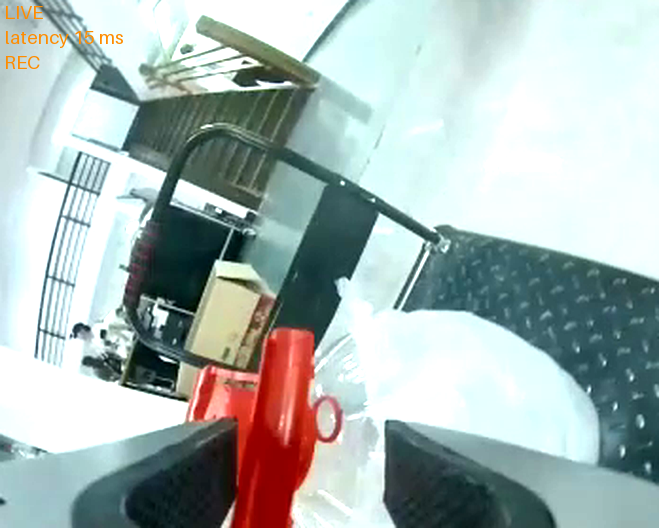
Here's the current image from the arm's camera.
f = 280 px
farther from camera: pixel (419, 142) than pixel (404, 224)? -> yes
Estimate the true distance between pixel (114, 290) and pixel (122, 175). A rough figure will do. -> 9 ft
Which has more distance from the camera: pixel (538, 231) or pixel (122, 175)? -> pixel (122, 175)
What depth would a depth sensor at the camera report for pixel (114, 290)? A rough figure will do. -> 19 ft
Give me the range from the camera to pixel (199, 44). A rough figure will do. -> 13 ft
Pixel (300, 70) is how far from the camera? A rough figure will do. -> 8 ft
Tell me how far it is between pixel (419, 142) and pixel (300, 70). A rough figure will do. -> 7 ft
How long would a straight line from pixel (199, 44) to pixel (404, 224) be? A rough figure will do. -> 17 ft
